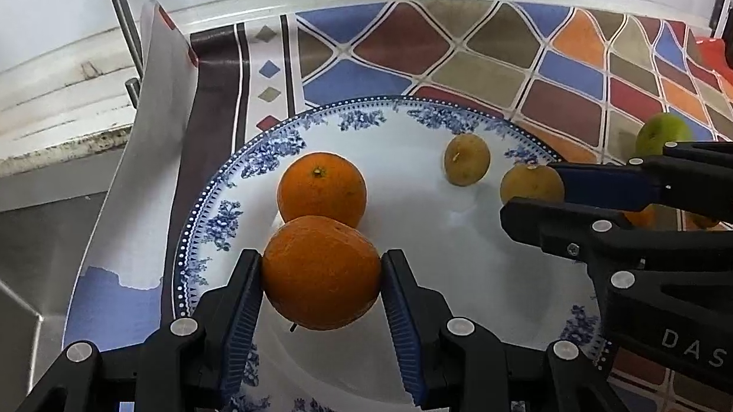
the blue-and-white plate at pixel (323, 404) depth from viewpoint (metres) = 0.11
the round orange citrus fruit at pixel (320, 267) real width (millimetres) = 38
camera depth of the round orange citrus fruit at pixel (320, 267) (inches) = 4
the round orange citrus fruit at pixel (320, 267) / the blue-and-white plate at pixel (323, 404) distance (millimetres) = 59
